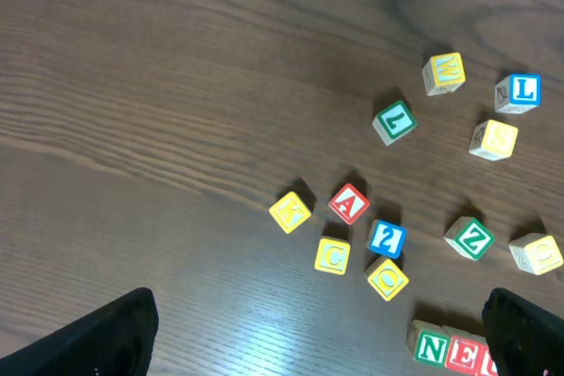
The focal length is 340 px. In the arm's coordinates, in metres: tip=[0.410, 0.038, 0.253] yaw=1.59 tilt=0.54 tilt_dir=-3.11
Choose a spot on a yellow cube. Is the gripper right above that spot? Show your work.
Yellow cube: pixel (289, 212)
Going straight down, the gripper lands at: (316, 242)
Error right in the image ≈ -0.026 m
Error up in the image ≈ 0.031 m
Image right, in the arm's axes = (cos(yaw), sin(yaw)) = (cos(1.59), sin(1.59)) = (-0.019, 1.000)
Image up, in the arm's axes = (-sin(yaw), cos(yaw)) = (-1.000, -0.019)
Move = error right * image right + error up * image up = -0.026 * (-0.019, 1.000) + 0.031 * (-1.000, -0.019) = (-0.031, -0.027) m
Target = tip + move = (0.410, 0.038) + (-0.031, -0.027) = (0.379, 0.011) m
Distance to move = sqrt((-0.031)^2 + (-0.027)^2) = 0.041 m
Lined up (within 0.02 m)? 0.041 >= 0.02, so no
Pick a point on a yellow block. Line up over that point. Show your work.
Yellow block: pixel (331, 261)
Going straight down, the gripper lands at: (316, 242)
Error right in the image ≈ 0.015 m
Error up in the image ≈ -0.016 m
Image right, in the arm's axes = (cos(yaw), sin(yaw)) = (cos(1.59), sin(1.59)) = (-0.019, 1.000)
Image up, in the arm's axes = (-sin(yaw), cos(yaw)) = (-1.000, -0.019)
Move = error right * image right + error up * image up = 0.015 * (-0.019, 1.000) + (-0.016) * (-1.000, -0.019) = (0.016, 0.015) m
Target = tip + move = (0.410, 0.038) + (0.016, 0.015) = (0.426, 0.053) m
Distance to move = sqrt(0.016^2 + 0.015^2) = 0.022 m
Lined up before moving (within 0.02 m)? 0.022 >= 0.02, so no
